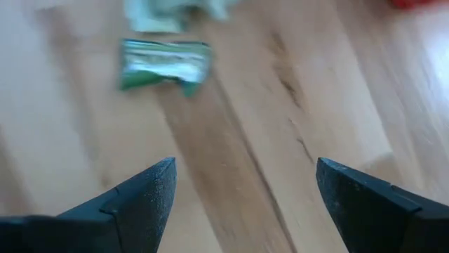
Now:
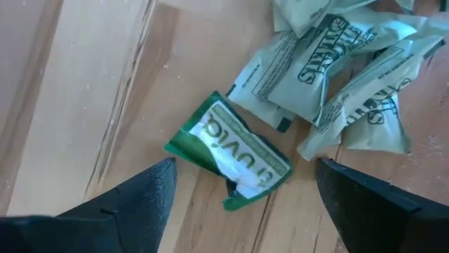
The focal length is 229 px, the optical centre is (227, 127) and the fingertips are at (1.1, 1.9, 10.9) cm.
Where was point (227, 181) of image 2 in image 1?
[175, 80]
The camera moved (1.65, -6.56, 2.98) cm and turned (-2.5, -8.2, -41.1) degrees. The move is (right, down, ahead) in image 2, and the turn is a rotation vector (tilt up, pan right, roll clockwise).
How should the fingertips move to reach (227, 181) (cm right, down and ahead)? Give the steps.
In image 1: (175, 80)
Lens distortion: small
Without the rotation = (175, 80) rotated by (2.5, 8.2, 41.1) degrees = (252, 59)
Disparity in y = 59 − 181 = -122 px
Pixels from centre = 59 − 127 = -68 px
Depth = (focal length × move down − pixels from centre × move ahead) ÷ disparity = (229 × (-6.56) − (-68) × 2.98) ÷ (-122) = (-1502.24 − (-202.64)) ÷ (-122) = -1299.6 ÷ (-122) = 10.7 cm
Right of the camera = (x − centre x) × depth ÷ focal length = (227 − 227) × 10.7 ÷ 229 = 0.0 cm
Down from the camera = (y − centre y) × depth ÷ focal length = (181 − 127) × 10.7 ÷ 229 = 2.5 cm
From the fingertips = (right, down, depth) − fingertips = (0.0, 2.5, 10.7) − (1.1, 1.9, 10.9) = (-1.1, 0.6, -0.2) cm
Between the fingers? yes
